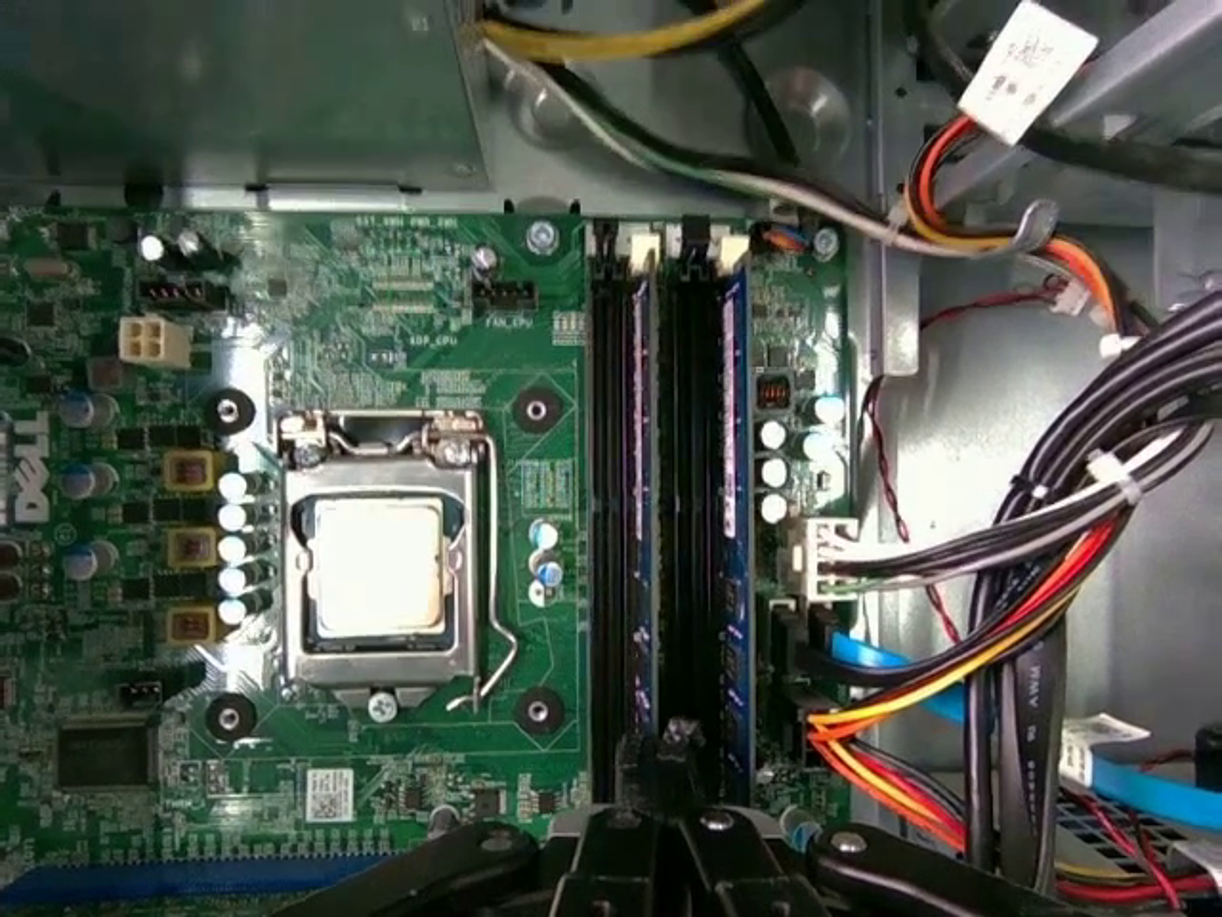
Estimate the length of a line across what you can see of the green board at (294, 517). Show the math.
Actual span ≈ 15.7 cm
Edges: (294, 214), (294, 853)
Apparent span = 853 − 214 = 639 px
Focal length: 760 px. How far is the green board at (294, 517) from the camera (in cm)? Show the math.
Distance from the camera = focal length × actual span ÷ apparent span = 760 × 15.7 ÷ 639 = 18.7 cm
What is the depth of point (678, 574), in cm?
18.9
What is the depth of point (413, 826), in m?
0.186
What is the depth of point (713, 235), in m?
0.192
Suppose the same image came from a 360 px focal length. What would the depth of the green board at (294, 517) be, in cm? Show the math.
Distance from the camera = focal length × actual span ÷ apparent span = 360 × 15.7 ÷ 639 = 8.8 cm
